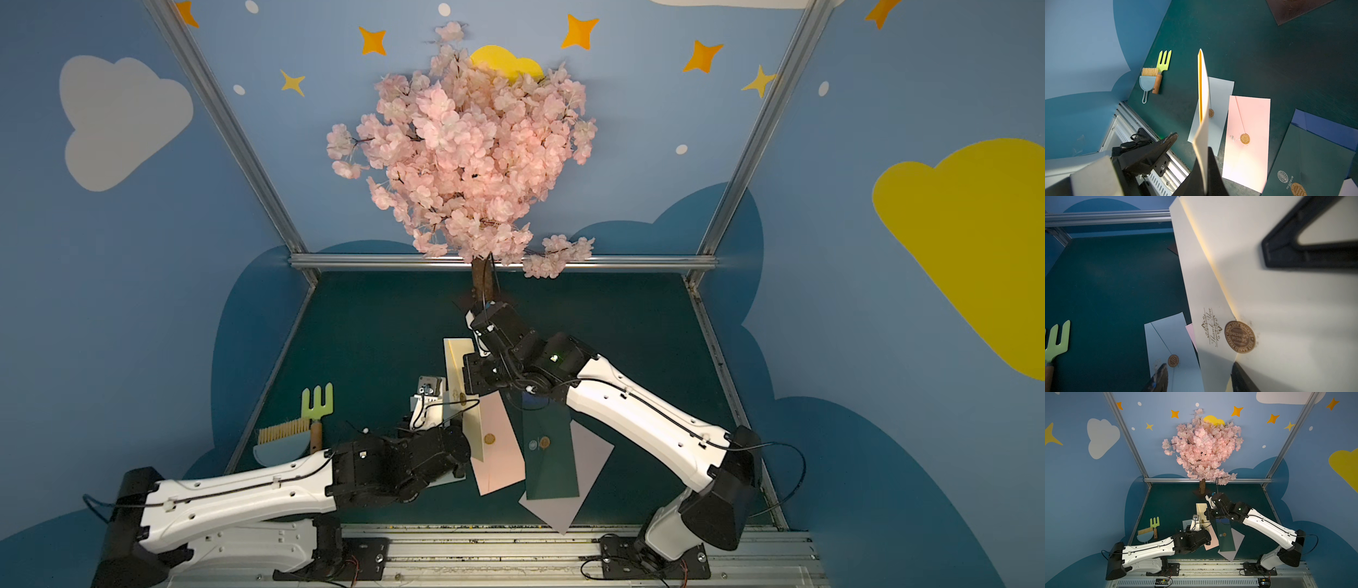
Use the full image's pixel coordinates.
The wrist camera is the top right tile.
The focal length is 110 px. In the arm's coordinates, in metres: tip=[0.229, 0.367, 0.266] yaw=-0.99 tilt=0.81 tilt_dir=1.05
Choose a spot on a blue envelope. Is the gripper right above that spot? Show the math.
Blue envelope: pixel (1221, 94)
Going straight down, the gripper lands at: (1239, 131)
Offset right in the picture ~ -0.050 m
Offset up in the picture ~ 0.104 m
Picture right, in the arm's axes = (cos(yaw), sin(yaw)) = (cos(-0.99), sin(-0.99)) = (0.549, -0.836)
Picture up, in the arm's axes = (-sin(yaw), cos(yaw)) = (0.836, 0.549)
Move = offset right * picture right + offset up * picture up = -0.050 * (0.549, -0.836) + 0.104 * (0.836, 0.549) = (0.059, 0.099) m
Target = tip + move = (0.229, 0.367) + (0.059, 0.099) = (0.288, 0.466) m
Length of the move = sqrt(0.059**2 + 0.099**2) = 0.115 m
Lined up (within 0.02 m)? 0.115 >= 0.02, so no
